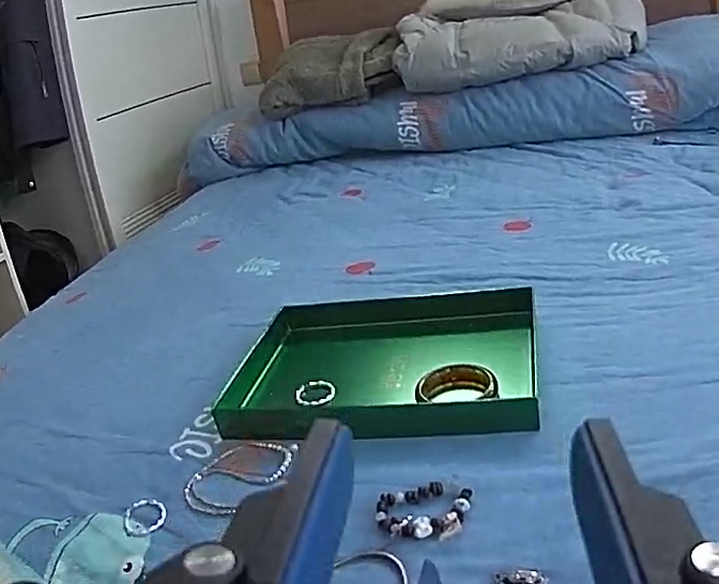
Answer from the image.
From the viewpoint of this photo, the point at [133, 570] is 47.8 centimeters away.
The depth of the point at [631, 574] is 7.4 centimeters.
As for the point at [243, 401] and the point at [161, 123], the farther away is the point at [161, 123].
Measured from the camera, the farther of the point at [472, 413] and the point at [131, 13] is the point at [131, 13].
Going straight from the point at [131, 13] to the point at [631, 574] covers 210.7 centimeters.
